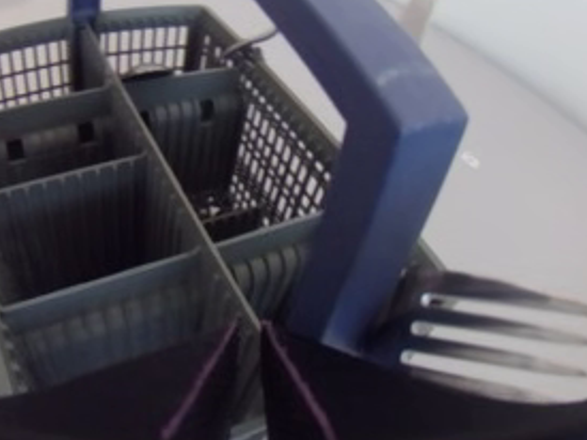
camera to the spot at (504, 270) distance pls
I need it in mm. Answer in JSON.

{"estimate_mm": 354}

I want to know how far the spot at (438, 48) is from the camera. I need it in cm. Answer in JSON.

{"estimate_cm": 60.6}

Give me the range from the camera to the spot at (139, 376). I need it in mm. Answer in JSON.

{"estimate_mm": 66}

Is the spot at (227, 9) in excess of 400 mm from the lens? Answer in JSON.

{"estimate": true}

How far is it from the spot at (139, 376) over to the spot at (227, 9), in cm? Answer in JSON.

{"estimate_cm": 54.2}

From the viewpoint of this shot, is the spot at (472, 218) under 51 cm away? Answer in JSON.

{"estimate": true}

